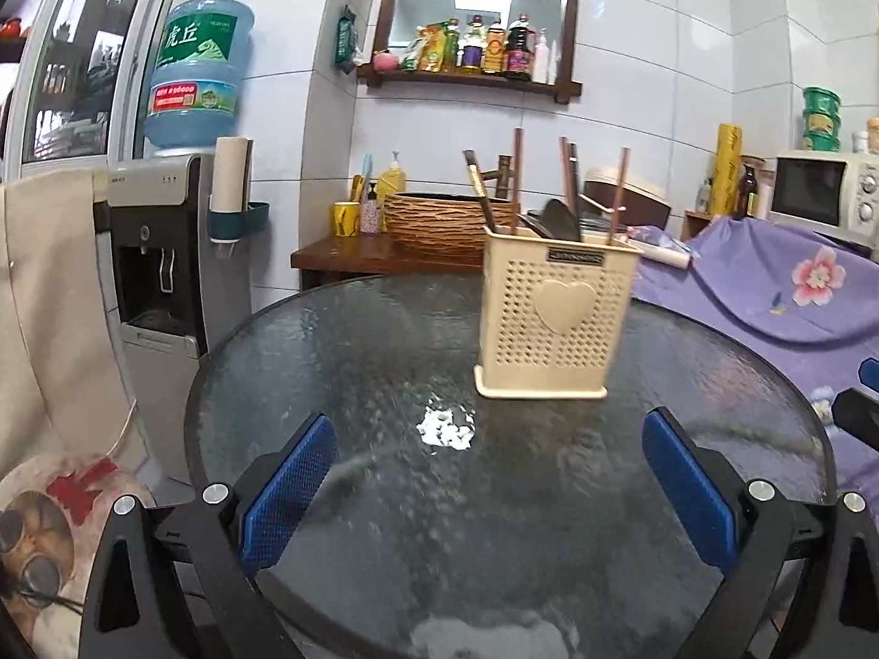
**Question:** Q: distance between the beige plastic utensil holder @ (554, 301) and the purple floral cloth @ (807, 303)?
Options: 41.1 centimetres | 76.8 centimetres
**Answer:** 76.8 centimetres

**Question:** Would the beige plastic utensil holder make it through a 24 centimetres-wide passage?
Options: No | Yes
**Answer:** Yes

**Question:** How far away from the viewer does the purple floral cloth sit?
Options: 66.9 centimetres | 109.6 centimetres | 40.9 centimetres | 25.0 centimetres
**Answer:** 66.9 centimetres

